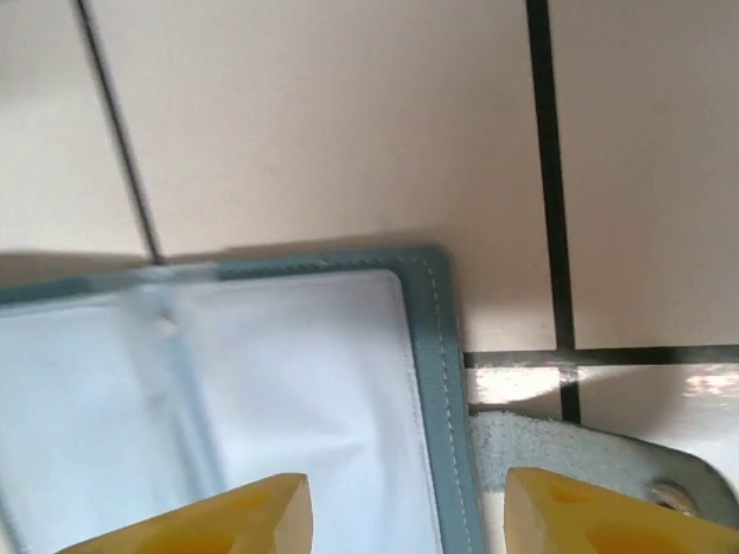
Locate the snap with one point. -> (671, 496)
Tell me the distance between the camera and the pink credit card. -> No pink credit card in view.
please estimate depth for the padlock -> No padlock in view.
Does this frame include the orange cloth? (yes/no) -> No.
